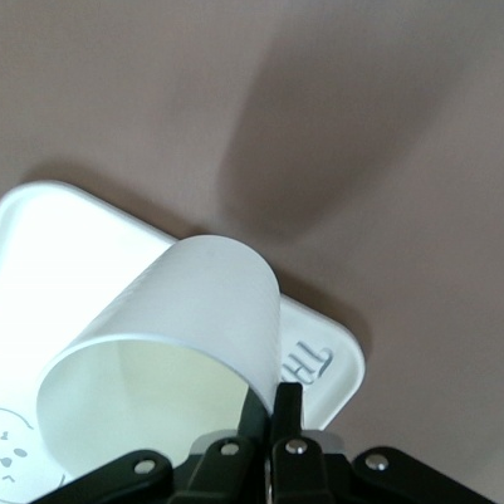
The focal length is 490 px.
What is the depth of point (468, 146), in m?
0.238
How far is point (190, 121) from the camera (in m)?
0.241
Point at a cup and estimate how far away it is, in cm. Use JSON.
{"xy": [160, 372], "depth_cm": 19.5}
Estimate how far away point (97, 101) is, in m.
0.239
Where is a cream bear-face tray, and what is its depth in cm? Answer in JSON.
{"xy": [62, 250], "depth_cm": 27.0}
